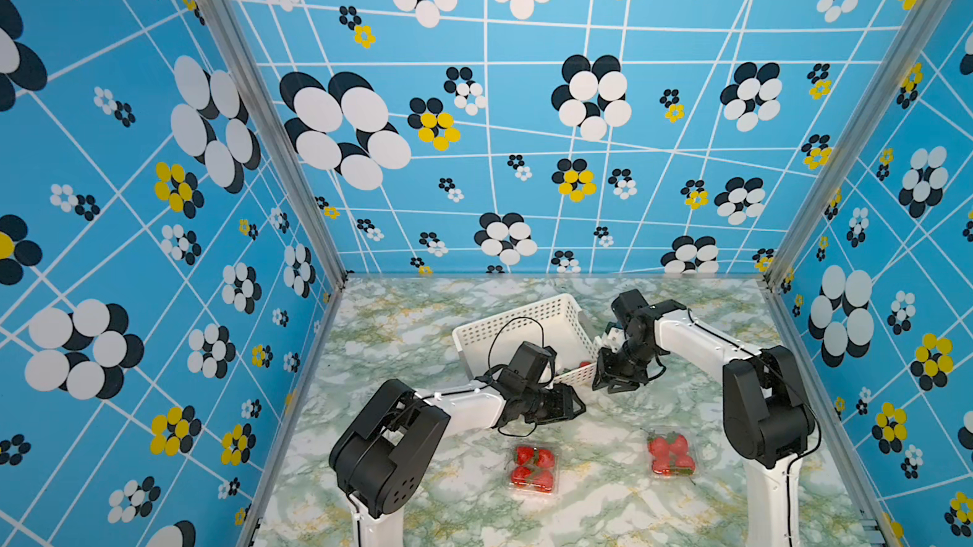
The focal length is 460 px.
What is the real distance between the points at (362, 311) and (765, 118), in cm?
101.4
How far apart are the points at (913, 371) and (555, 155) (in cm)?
80.4
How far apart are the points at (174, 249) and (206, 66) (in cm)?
32.6
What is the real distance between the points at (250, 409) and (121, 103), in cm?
55.0
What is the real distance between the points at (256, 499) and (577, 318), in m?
0.769
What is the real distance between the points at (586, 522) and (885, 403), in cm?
62.3
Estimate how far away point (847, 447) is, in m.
0.976
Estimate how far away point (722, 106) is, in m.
0.916
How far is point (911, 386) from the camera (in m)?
0.816
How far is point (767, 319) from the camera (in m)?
1.142
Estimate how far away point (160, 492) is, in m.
0.681
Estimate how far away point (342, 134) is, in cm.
95.4
